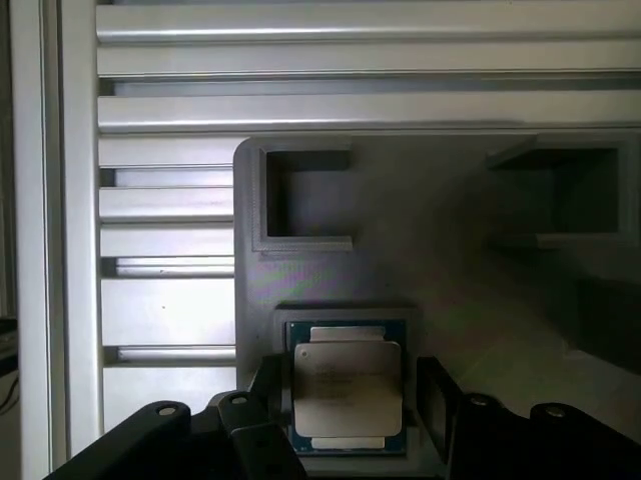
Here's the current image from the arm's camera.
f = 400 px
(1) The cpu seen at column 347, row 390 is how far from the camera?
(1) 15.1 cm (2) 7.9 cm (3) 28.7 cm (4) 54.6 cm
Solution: 1
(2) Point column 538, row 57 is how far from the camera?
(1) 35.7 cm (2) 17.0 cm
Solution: 2
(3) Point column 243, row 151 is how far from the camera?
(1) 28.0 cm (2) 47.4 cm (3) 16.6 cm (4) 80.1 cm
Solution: 3
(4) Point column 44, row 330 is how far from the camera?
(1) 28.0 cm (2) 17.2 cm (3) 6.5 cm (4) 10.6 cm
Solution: 2
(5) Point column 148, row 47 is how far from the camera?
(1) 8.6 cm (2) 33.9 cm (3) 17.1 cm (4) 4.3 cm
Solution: 3
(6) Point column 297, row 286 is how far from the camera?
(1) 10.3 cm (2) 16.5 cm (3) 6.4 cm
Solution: 2
